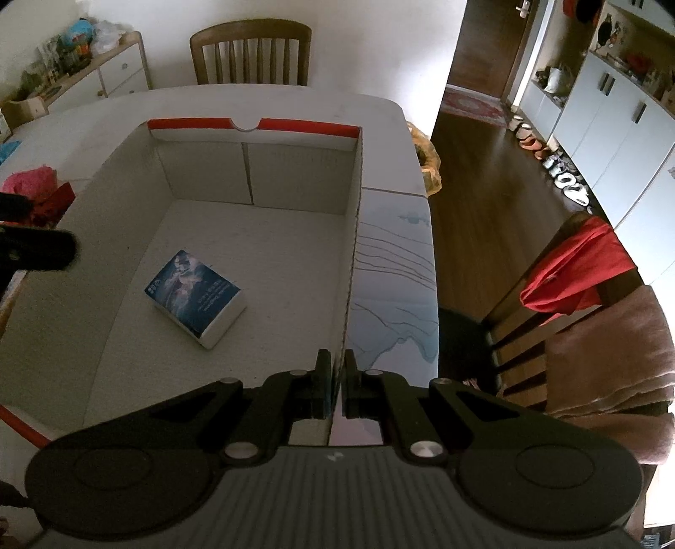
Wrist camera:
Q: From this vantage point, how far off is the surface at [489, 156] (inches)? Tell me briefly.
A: 68.0 inches, roughly.
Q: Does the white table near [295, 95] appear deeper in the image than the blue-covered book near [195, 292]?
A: yes
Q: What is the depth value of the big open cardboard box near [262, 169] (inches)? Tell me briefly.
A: Roughly 10.8 inches from the viewpoint.
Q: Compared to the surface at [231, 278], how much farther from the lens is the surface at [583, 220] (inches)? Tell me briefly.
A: About 3.3 inches further away.
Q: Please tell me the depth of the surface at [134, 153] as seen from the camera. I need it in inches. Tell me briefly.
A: Estimated at 8.7 inches.
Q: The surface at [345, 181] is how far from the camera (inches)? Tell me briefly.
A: Roughly 10.9 inches.
